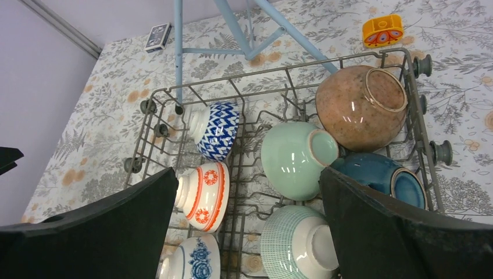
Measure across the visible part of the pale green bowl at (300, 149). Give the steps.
True size: about 10.2 cm
Edges: (277, 191), (313, 125)
Size in pixels = sqrt((313 - 277)^2 + (191 - 125)^2) = 75 px
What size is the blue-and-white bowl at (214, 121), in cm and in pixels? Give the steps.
True size: about 9.6 cm
Edges: (207, 158), (218, 101)
Size in pixels = sqrt((218 - 207)^2 + (158 - 101)^2) = 58 px
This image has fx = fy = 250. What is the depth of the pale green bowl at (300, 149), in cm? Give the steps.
Depth = focal length * true size / size in pixels = 250 * 10.2 / 75 = 34.0 cm
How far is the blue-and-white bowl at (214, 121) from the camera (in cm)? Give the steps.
Depth = focal length * true size / size in pixels = 250 * 9.6 / 58 = 41.4 cm
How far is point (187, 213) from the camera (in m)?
0.370
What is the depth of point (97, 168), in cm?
61.7
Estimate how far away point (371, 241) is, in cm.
8.6
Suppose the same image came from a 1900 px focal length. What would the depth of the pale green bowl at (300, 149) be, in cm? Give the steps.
Depth = focal length * true size / size in pixels = 1900 * 10.2 / 75 = 258.4 cm
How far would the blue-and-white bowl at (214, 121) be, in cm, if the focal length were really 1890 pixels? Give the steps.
Depth = focal length * true size / size in pixels = 1890 * 9.6 / 58 = 312.8 cm
